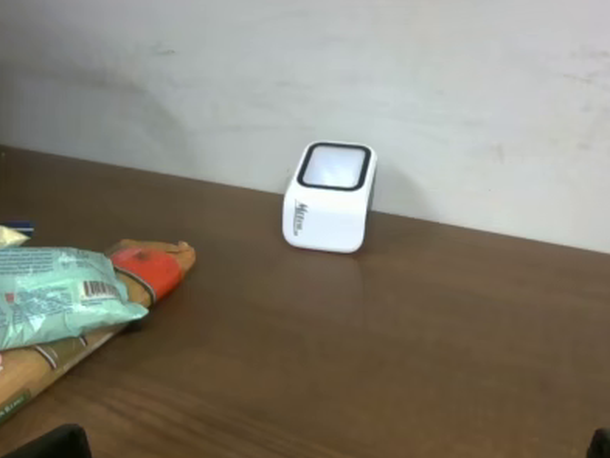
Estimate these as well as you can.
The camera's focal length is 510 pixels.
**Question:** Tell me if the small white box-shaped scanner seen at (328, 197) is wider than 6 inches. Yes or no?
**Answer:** no

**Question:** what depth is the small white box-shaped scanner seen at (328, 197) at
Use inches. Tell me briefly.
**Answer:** The camera is 21.0 inches from the small white box-shaped scanner seen at (328, 197).

